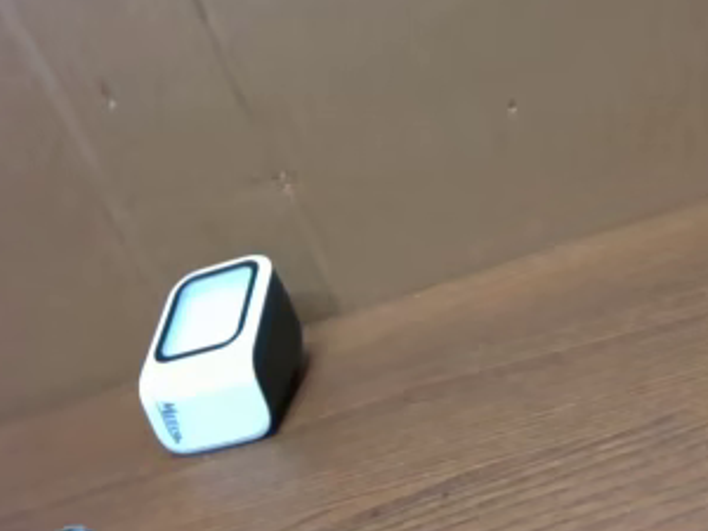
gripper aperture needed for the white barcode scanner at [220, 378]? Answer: about 0.117 metres
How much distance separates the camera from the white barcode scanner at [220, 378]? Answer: about 0.499 metres
